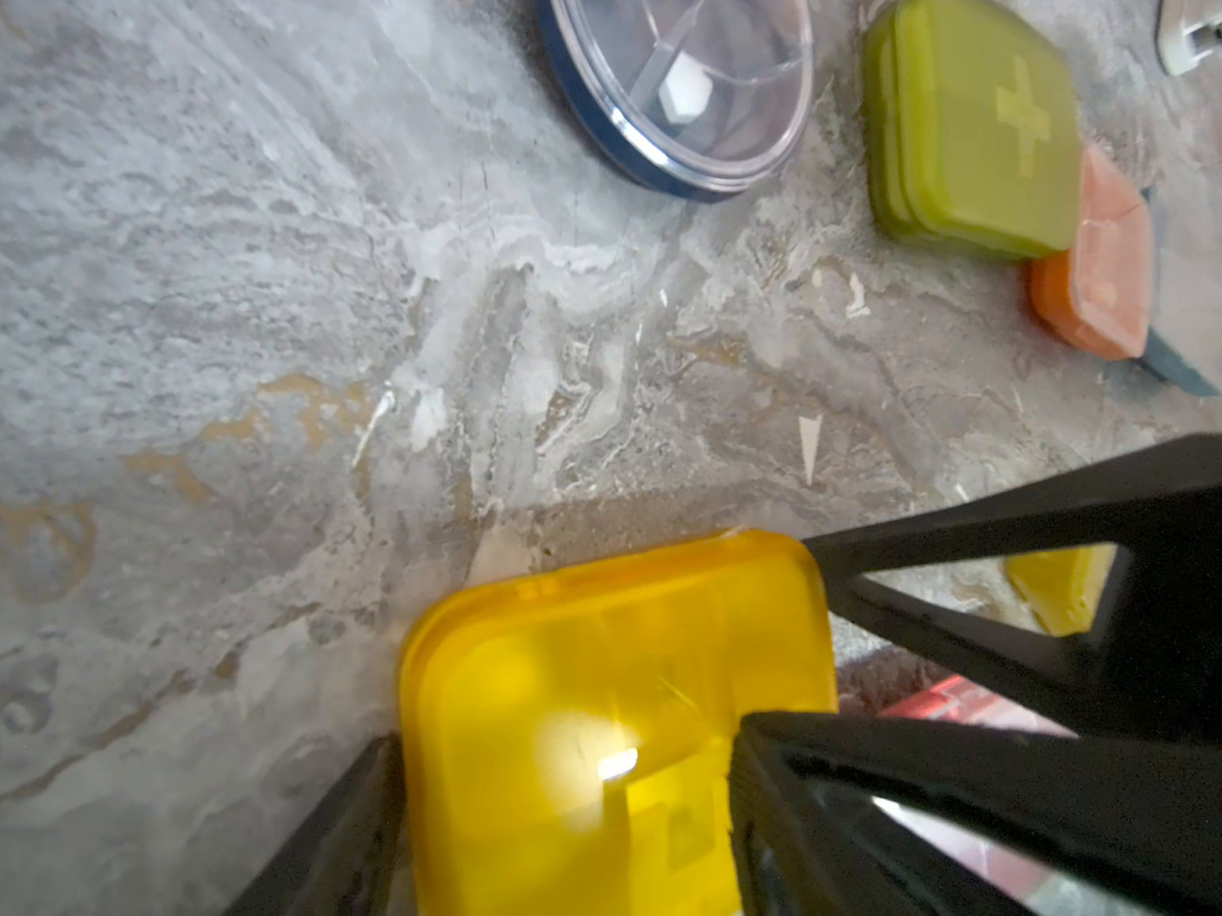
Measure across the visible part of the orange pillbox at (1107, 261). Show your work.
Actual size ≈ 6.5 cm
Opposite edges: (1066, 344), (1141, 195)
Size in pixels = √((1141 − 1066)² + (344 − 195)²) = 167 px
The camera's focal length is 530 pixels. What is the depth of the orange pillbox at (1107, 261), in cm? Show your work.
Distance from the camera = focal length × actual size ÷ size in pixels = 530 × 6.5 ÷ 167 = 20.6 cm
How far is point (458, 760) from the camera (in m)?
0.082
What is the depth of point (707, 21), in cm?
11.2
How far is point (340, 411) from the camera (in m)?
0.092
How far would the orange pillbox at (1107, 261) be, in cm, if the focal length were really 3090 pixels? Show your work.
Distance from the camera = focal length × actual size ÷ size in pixels = 3090 × 6.5 ÷ 167 = 120.3 cm
